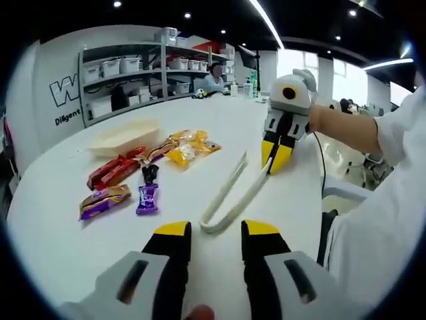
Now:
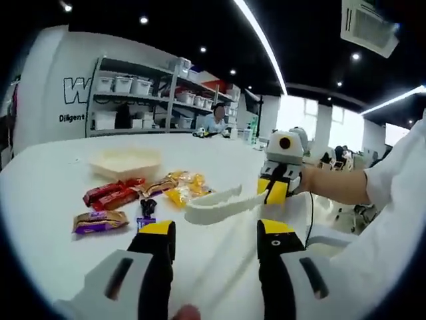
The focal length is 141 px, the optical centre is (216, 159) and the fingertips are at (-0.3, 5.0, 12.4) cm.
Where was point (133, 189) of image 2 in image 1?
[134, 159]
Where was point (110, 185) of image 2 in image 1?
[111, 162]
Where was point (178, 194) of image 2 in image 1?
[179, 153]
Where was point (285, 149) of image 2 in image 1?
[290, 99]
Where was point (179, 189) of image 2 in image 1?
[180, 148]
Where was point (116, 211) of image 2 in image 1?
[119, 185]
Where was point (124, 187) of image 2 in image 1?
[125, 159]
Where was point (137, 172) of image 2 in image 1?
[136, 141]
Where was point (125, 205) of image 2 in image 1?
[127, 177]
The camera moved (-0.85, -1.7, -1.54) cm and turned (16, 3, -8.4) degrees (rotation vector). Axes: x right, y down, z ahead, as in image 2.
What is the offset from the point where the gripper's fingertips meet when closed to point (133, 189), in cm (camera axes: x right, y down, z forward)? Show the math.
Match in image 1: (134, 159)
Lens distortion: too large to triangulate
Estimated depth ~ 21.4 cm
Right of the camera ~ -14.6 cm
Down from the camera ~ 5.2 cm
From the fingertips = (right, down, depth) - fingertips = (-14.6, 5.2, 21.4) - (-0.3, 5.0, 12.4) = (-14.3, 0.2, 9.0) cm
Between the fingers? no
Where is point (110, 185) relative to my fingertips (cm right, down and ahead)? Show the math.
Match in image 1: (111, 162)
Lens distortion: too large to triangulate
Estimated depth ~ 20.1 cm
Right of the camera ~ -19.2 cm
Down from the camera ~ 4.7 cm
From the fingertips = (right, down, depth) - fingertips = (-19.2, 4.7, 20.1) - (-0.3, 5.0, 12.4) = (-18.9, -0.3, 7.7) cm
Between the fingers? no
